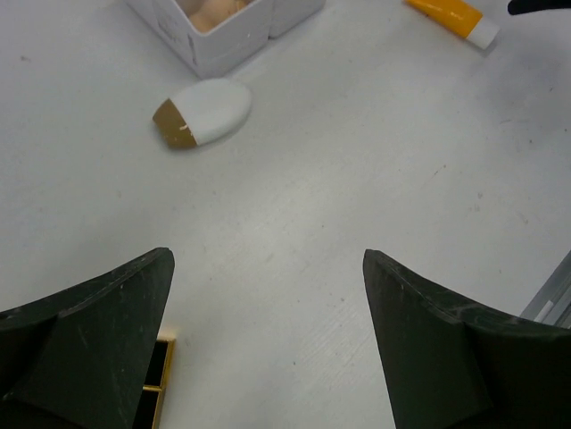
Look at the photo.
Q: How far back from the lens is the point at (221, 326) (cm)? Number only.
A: 31.0
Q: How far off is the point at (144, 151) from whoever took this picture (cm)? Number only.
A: 34.4
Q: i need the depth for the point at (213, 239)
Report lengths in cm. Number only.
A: 32.9
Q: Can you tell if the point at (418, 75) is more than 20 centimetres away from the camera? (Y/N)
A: Y
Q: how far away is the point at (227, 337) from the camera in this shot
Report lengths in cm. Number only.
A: 30.8
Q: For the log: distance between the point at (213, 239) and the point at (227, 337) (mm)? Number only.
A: 89
